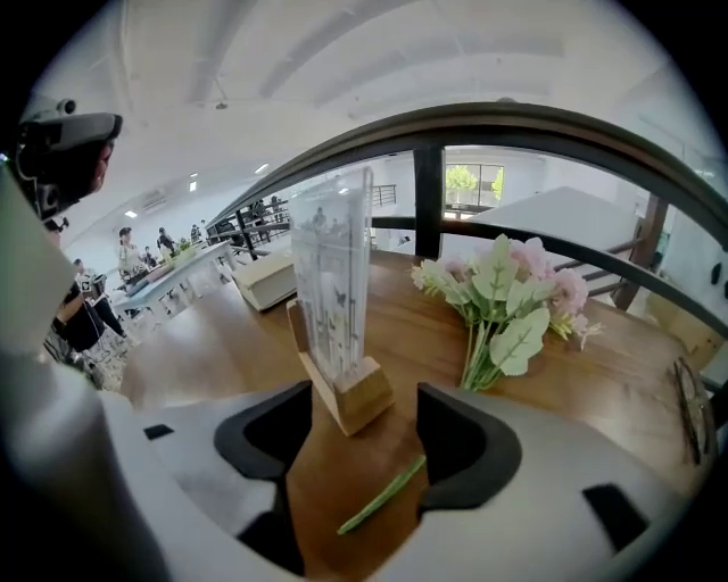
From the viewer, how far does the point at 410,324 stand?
0.182 m

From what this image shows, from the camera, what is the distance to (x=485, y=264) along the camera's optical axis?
0.142m

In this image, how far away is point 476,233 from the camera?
0.294 m

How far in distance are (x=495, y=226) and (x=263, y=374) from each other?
1.402 feet

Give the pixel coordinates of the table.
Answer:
(205, 341)

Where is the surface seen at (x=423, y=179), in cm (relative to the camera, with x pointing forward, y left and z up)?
(29.7, -12.0, 23.8)

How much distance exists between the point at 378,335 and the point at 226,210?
5.550ft

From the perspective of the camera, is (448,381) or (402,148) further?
(402,148)

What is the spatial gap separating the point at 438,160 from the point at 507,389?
368 mm

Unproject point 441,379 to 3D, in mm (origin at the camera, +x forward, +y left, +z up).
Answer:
(126, -63, -67)

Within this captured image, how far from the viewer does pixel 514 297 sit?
0.389ft

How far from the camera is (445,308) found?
0.191 meters

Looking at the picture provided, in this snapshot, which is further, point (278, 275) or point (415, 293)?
point (278, 275)

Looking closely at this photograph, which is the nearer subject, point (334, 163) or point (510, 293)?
point (510, 293)

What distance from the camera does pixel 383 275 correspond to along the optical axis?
284 millimetres

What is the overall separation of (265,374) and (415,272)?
213 millimetres

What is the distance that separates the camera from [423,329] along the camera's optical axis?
17.3 cm

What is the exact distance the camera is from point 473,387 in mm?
111
